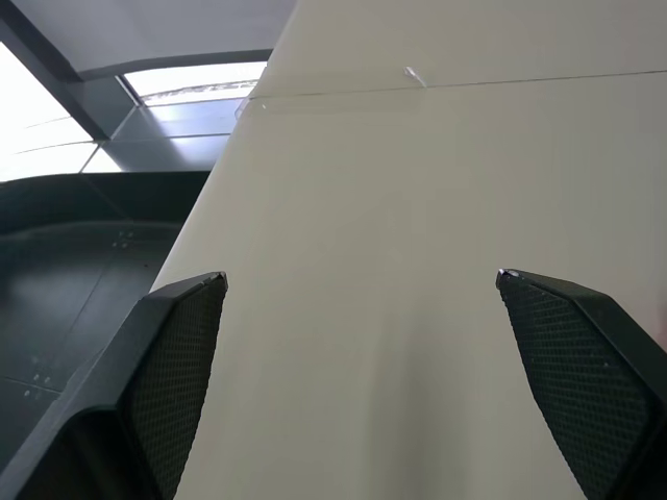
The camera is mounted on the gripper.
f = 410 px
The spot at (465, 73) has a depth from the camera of 10 inches.
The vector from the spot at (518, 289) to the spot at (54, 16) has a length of 48 inches.
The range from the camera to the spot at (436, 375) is 6 inches.
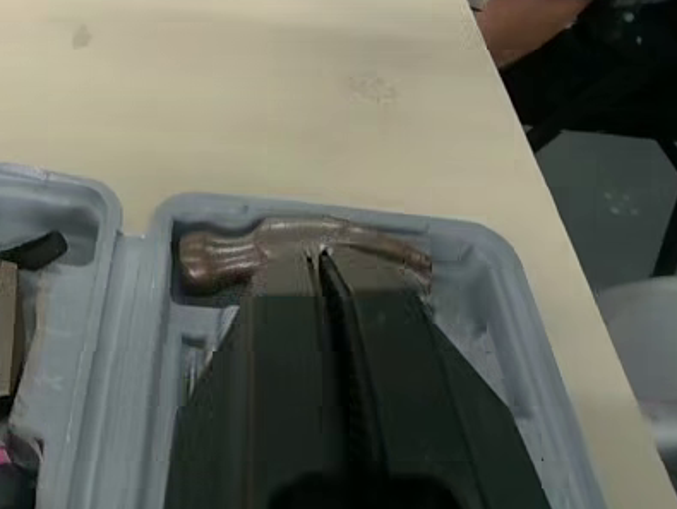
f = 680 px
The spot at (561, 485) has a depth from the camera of 7 inches.
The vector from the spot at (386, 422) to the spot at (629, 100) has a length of 38 inches.
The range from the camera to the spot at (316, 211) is 8 inches.
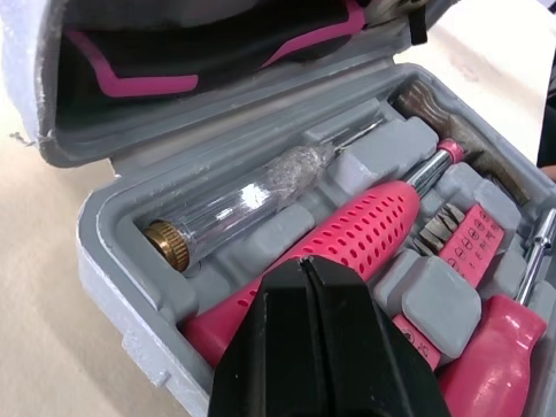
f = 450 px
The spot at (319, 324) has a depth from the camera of 3 inches.
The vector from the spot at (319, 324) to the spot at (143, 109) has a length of 3 inches.
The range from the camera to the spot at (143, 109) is 5 inches.
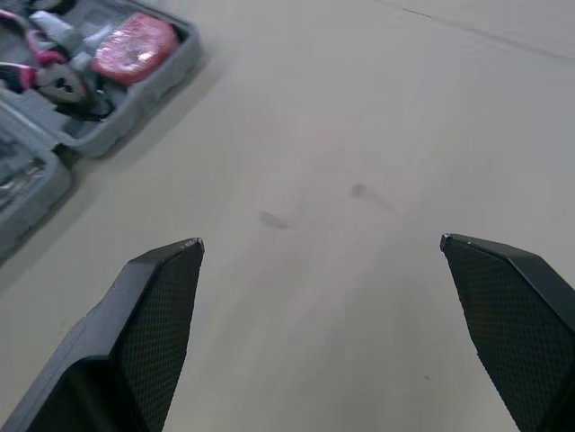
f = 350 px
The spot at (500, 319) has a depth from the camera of 3 inches.
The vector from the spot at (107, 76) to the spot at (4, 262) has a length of 5 inches.
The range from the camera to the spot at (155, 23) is 10 inches.
